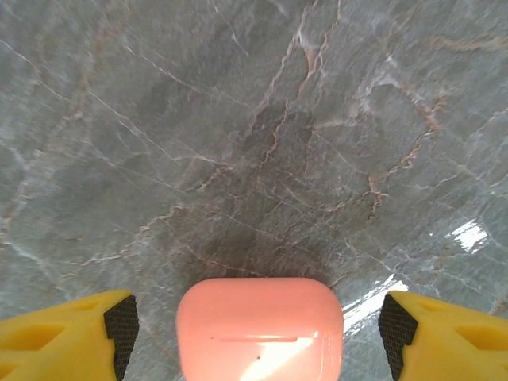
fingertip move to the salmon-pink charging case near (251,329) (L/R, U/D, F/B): 0.2 cm to the left / 1.5 cm down / 0.4 cm forward
